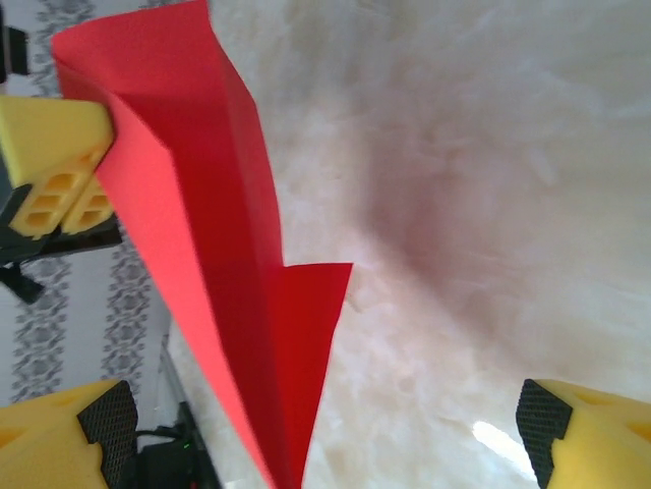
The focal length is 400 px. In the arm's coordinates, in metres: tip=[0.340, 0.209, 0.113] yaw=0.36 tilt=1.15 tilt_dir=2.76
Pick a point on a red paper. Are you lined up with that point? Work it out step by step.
Red paper: at (184, 173)
Going straight down, the gripper lands at: (565, 374)
Offset right in the picture ≈ -0.045 m
Offset up in the picture ≈ 0.067 m
Picture right, in the arm's axes = (cos(yaw), sin(yaw)) = (cos(0.36), sin(0.36)) = (0.936, 0.352)
Picture up, in the arm's axes = (-sin(yaw), cos(yaw)) = (-0.352, 0.936)
Move = offset right × picture right + offset up × picture up = -0.045 × (0.936, 0.352) + 0.067 × (-0.352, 0.936) = (-0.066, 0.047) m
Target = tip + move = (0.340, 0.209) + (-0.066, 0.047) = (0.274, 0.256) m
Distance to move = √((-0.066)² + 0.047²) = 0.081 m
Lined up (within 0.02 m)? 0.081 ≥ 0.02, so no
